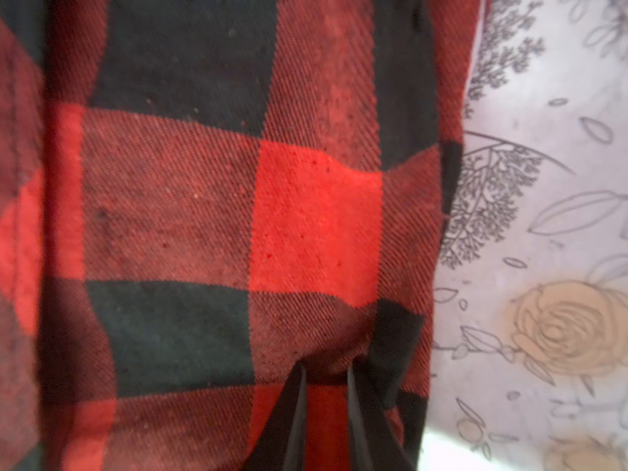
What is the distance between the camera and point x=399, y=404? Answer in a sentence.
In this image, the depth of point x=399, y=404 is roughly 87 mm.
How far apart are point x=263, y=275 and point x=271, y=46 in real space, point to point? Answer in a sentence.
Going straight from point x=263, y=275 to point x=271, y=46 covers 61 mm.
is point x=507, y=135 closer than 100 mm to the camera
yes
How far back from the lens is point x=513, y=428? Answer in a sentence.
Relative to the camera, point x=513, y=428 sits at a depth of 81 mm.
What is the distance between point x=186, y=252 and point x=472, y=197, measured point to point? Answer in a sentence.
Taking depth into account, point x=186, y=252 and point x=472, y=197 are 87 mm apart.
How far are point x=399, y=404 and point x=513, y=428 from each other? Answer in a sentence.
The 3D distance between point x=399, y=404 and point x=513, y=428 comes to 35 mm.
